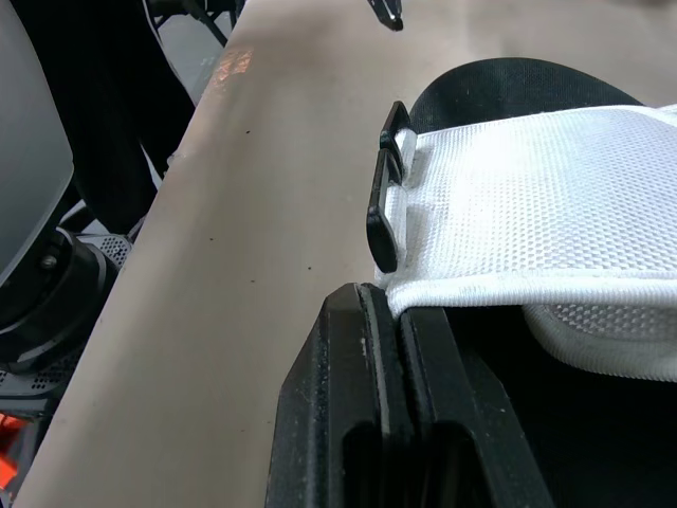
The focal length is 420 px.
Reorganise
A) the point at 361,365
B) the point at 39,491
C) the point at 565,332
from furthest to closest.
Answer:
1. the point at 39,491
2. the point at 565,332
3. the point at 361,365

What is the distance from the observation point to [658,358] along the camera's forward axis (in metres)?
0.083

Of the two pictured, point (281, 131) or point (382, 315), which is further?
point (281, 131)

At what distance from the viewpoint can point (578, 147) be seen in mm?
104

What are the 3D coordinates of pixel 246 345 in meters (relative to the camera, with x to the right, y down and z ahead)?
(-0.035, 0.035, 0.156)

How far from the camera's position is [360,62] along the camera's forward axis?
258mm

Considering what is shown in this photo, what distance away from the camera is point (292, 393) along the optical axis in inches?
2.34

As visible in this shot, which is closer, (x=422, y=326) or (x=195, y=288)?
(x=422, y=326)

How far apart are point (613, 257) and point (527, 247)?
0.014 m

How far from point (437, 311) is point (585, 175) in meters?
0.054

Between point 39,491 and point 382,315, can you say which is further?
point 39,491

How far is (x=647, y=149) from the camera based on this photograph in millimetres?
97

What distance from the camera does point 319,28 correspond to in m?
0.292

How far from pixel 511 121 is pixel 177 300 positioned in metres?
0.145

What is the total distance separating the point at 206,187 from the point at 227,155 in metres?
0.025

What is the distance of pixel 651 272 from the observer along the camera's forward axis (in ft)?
0.212

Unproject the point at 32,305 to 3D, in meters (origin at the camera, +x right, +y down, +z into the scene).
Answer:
(-0.185, 0.031, 0.246)

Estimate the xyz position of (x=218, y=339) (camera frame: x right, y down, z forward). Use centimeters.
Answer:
(-4.7, 3.3, 16.1)

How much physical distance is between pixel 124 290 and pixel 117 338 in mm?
24

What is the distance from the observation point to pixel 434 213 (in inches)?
3.75

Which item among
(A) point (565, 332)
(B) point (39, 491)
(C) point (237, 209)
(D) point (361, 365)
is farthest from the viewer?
(C) point (237, 209)

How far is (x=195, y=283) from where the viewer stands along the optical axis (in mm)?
180

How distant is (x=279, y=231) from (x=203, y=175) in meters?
0.067
